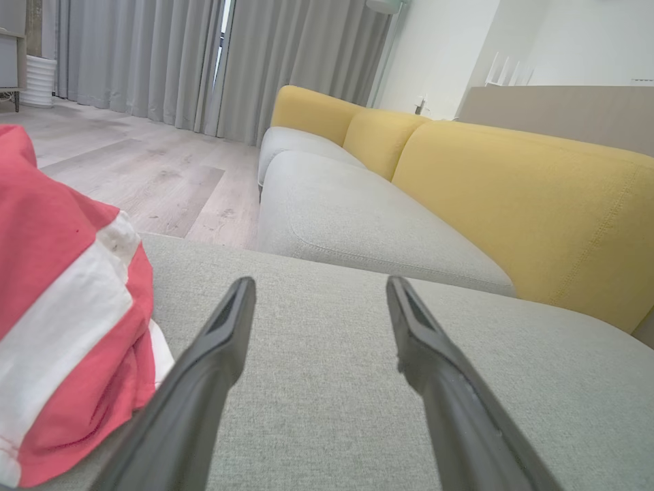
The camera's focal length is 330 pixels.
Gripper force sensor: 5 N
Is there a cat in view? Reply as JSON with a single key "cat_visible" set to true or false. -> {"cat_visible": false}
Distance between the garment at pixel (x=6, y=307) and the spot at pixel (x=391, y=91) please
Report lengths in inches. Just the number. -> 123.1
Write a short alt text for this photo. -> A gripper's two dark fingers reach over a grey cushioned seat in a living room.
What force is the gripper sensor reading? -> 5 N
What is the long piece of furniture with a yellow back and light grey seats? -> It is a sofa.
